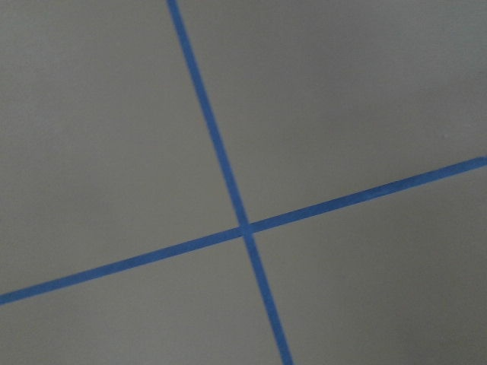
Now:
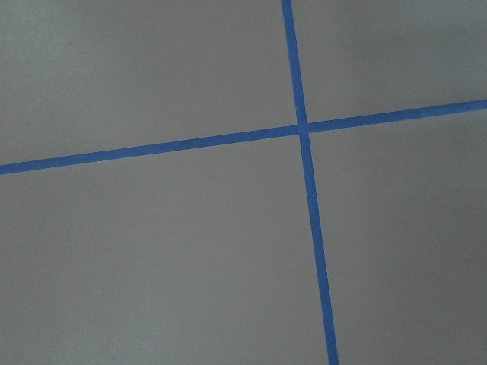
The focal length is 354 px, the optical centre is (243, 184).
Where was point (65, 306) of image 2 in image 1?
out of view
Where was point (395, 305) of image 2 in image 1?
out of view
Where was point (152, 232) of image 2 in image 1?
[137, 323]
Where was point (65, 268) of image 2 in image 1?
out of view
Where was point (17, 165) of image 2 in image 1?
out of view
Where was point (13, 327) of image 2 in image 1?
out of view
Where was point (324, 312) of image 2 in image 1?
out of view
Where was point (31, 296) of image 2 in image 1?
out of view
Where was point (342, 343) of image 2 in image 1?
out of view
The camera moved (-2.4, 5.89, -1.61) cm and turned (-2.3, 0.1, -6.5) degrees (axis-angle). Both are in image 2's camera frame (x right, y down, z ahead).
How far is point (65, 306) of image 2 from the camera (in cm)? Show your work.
In image 1: out of view, so can't triangulate
Estimated depth ~ 36.7 cm
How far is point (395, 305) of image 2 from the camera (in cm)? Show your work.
In image 1: out of view, so can't triangulate
Estimated depth ~ 35.0 cm
